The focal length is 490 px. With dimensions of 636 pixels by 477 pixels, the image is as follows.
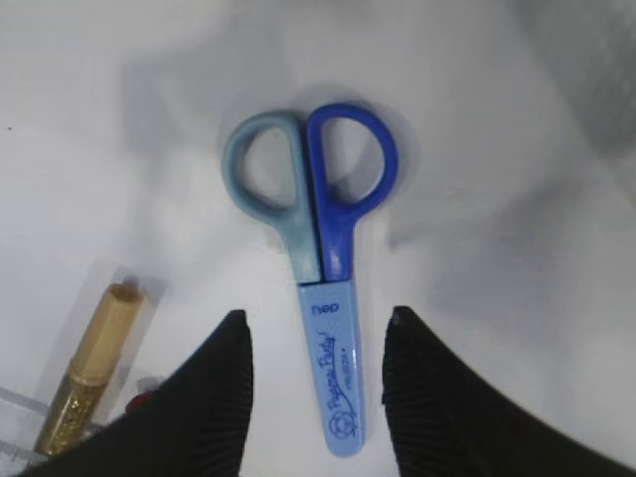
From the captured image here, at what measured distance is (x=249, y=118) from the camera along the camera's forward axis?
14.5cm

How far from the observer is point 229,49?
0.465 ft

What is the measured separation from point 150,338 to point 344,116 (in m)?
0.099

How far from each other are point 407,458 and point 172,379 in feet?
0.161

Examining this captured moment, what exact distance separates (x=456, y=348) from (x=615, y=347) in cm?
5.2

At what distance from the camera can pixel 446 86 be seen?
0.143 meters

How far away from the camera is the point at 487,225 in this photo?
154 mm

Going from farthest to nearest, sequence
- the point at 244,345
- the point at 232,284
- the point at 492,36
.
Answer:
the point at 232,284, the point at 492,36, the point at 244,345

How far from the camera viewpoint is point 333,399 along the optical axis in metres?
0.165

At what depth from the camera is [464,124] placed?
146 mm

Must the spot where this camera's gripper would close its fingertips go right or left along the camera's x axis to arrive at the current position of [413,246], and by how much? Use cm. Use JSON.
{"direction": "right", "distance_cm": 3.1}

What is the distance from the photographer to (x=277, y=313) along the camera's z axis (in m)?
0.164

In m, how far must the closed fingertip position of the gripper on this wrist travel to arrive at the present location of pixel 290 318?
0.045

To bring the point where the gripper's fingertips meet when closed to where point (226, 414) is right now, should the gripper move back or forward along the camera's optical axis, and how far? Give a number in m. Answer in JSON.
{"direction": "back", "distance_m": 0.032}

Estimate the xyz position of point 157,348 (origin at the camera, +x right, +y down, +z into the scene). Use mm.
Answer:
(-56, 44, 169)

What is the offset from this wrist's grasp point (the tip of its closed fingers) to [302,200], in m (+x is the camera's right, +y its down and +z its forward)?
(-0.004, -0.031, 0.026)

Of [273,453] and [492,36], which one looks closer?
[492,36]

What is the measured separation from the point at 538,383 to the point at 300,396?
0.082 meters

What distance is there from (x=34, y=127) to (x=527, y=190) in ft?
0.496

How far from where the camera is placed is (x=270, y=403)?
173 mm

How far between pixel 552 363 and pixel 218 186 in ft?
0.413

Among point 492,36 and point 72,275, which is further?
point 72,275

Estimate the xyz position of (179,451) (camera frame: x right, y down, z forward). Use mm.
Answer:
(-19, 31, 65)

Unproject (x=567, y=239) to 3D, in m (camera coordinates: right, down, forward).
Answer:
(0.078, 0.006, 0.155)

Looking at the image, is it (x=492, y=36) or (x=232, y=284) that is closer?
(x=492, y=36)

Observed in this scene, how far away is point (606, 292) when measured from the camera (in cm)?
15.9

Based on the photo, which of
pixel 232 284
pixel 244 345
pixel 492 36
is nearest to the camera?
pixel 244 345
